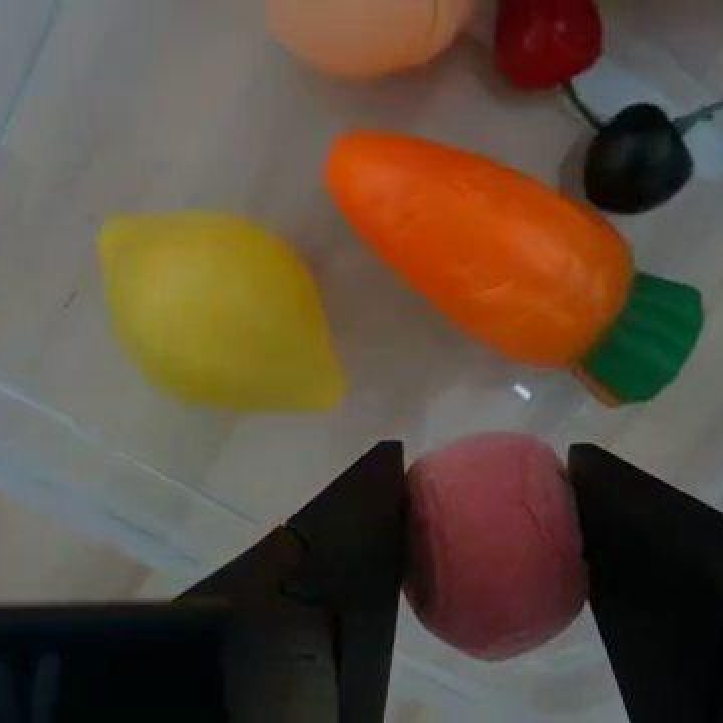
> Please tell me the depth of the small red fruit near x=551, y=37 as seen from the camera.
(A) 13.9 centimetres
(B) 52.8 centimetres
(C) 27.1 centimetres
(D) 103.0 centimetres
(A) 13.9 centimetres
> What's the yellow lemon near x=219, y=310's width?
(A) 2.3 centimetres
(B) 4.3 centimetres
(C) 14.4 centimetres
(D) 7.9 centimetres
(B) 4.3 centimetres
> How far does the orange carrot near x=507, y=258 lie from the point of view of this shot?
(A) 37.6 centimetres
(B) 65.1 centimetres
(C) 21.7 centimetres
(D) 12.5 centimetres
(D) 12.5 centimetres
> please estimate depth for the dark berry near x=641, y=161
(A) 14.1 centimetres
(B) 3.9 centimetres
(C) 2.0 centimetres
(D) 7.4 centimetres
(A) 14.1 centimetres
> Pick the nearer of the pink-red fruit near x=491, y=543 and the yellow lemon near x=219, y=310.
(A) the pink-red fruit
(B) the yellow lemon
(A) the pink-red fruit
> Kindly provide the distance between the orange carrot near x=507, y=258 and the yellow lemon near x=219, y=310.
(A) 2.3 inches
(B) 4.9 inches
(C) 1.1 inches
(A) 2.3 inches
